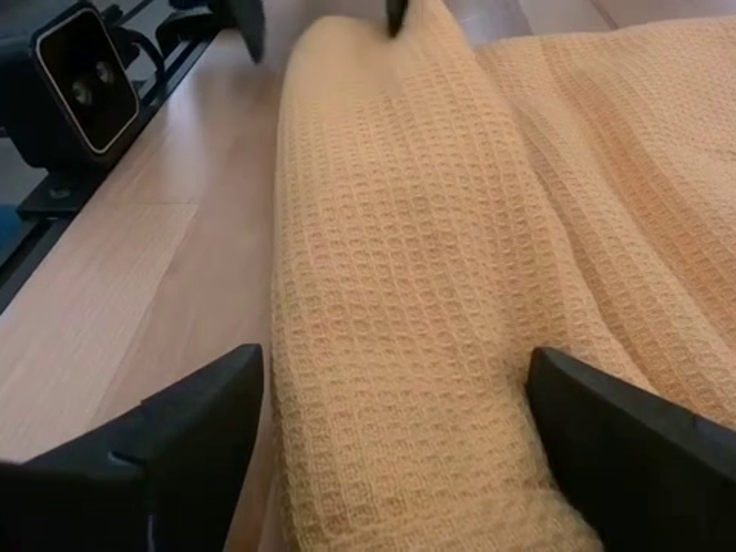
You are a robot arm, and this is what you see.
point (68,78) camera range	0.17 m
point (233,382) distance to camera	0.08 m
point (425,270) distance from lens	0.12 m
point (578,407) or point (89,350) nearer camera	Point (578,407)
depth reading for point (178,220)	0.17 m
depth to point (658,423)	0.07 m
